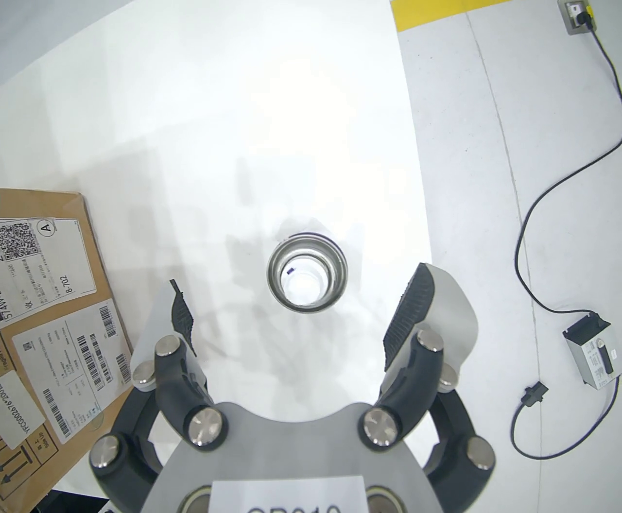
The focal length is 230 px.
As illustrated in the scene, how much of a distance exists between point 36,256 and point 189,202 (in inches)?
4.95

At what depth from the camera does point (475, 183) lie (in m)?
0.65

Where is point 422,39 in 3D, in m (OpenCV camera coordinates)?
(0.345, -0.600, 0.617)

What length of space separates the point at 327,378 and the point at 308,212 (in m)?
0.17

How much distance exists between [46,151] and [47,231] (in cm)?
11.4

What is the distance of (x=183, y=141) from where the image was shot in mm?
213

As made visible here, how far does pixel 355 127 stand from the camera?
194mm

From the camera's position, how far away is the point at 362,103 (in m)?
0.19

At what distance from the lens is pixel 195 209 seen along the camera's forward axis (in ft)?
0.73

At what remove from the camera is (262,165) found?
208mm

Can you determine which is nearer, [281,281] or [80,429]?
[281,281]

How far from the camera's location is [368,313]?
0.22 m

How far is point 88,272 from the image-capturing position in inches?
8.92

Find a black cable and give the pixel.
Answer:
[524, 229]

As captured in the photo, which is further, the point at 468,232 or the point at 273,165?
the point at 468,232

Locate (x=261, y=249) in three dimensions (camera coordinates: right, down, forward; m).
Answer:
(-0.038, -0.002, 0.222)

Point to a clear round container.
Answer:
[308,277]

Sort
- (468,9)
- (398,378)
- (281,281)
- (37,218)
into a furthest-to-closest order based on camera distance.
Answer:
(468,9) > (37,218) > (281,281) > (398,378)

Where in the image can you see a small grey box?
(591,356)

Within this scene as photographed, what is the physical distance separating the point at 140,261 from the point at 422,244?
0.27 metres
